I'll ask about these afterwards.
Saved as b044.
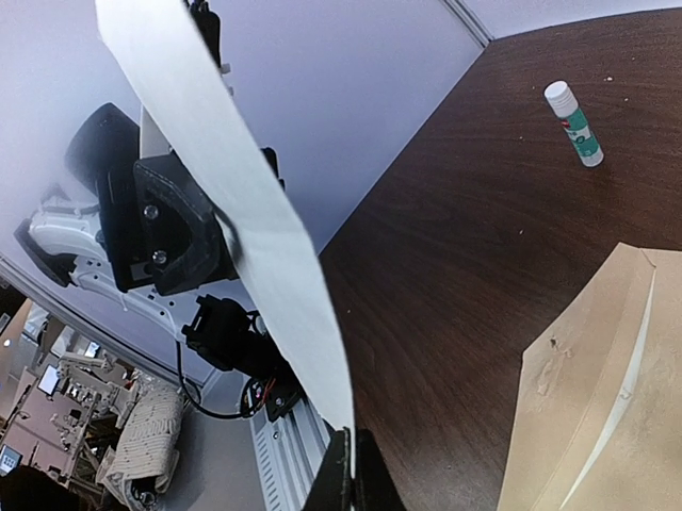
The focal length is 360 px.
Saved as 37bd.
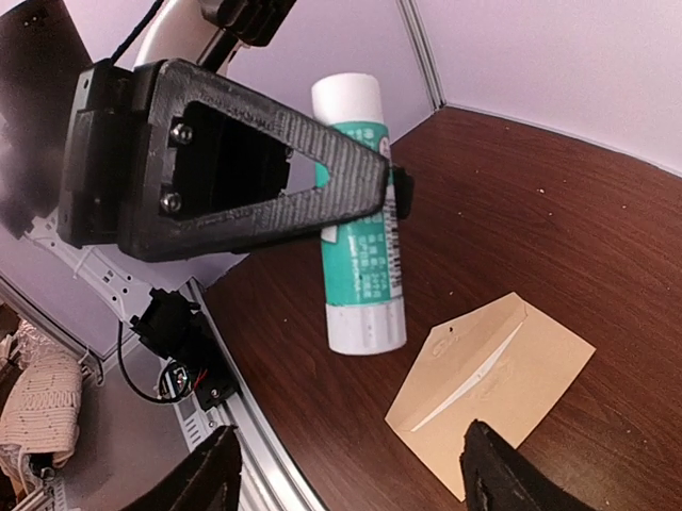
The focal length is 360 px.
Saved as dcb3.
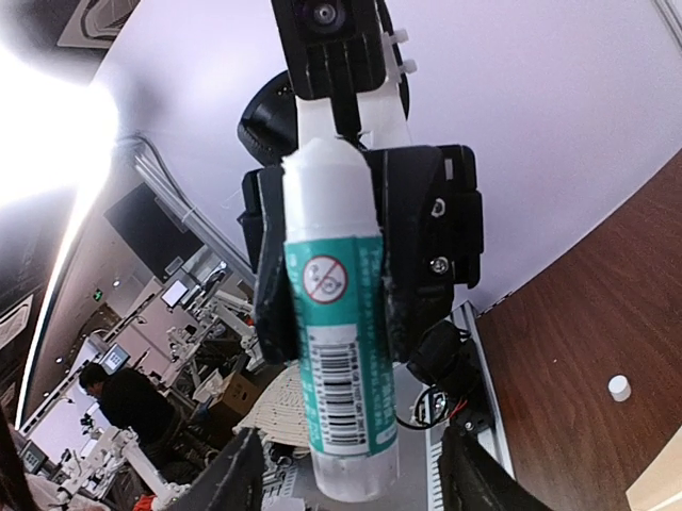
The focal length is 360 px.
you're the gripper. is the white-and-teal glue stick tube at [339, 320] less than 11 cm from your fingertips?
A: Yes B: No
A
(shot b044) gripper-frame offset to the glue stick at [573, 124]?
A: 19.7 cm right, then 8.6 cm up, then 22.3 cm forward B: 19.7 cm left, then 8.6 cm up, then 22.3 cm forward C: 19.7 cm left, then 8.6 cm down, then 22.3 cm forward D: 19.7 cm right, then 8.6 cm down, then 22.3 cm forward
A
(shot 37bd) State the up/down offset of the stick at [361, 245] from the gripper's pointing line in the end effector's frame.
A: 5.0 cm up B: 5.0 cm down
A
